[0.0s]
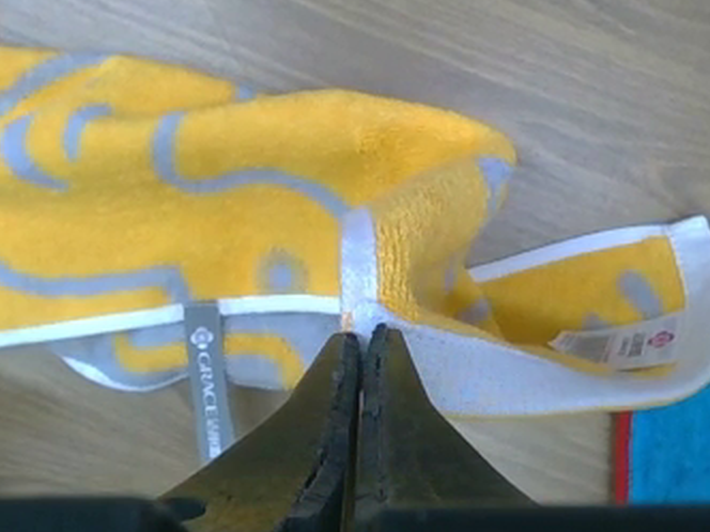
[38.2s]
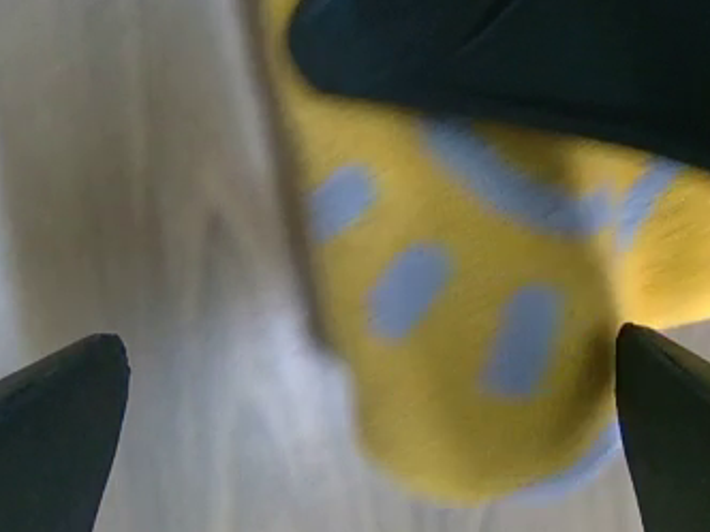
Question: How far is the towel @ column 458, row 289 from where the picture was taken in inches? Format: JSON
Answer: {"value_in": 6.0}

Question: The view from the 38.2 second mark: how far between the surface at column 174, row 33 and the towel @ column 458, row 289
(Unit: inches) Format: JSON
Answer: {"value_in": 2.9}

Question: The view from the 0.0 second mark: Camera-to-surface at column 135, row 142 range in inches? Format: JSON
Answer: {"value_in": 11.7}

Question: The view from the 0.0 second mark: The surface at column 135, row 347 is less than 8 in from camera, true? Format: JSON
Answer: {"value": false}

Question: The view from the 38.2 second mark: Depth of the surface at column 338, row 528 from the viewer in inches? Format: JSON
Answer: {"value_in": 8.2}

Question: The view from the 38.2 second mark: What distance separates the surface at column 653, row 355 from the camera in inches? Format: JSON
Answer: {"value_in": 5.0}

